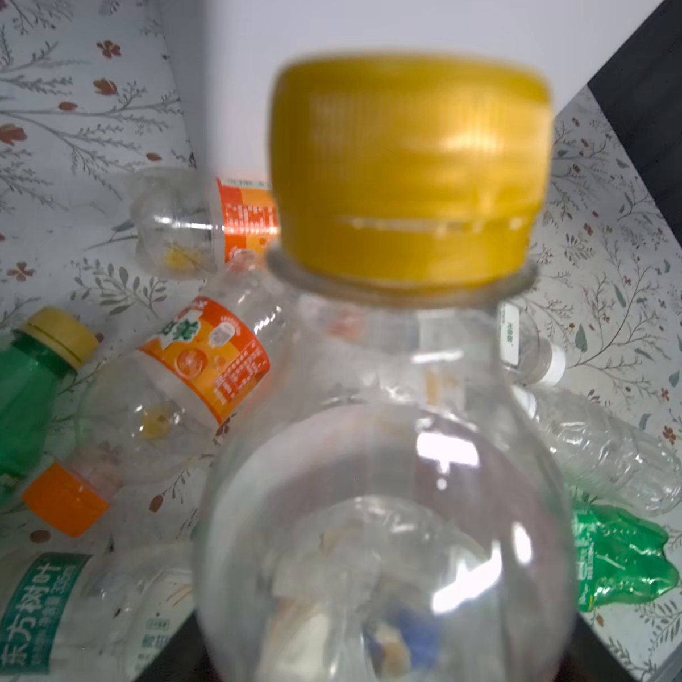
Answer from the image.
For the orange-label bottle @ <205, 346>, what's the left/right correction for the gripper?
Should be 8.6 cm to the left.
After going 25 cm forward, am I still short of the orange-label bottle @ <205, 346>? Return a boolean.
false
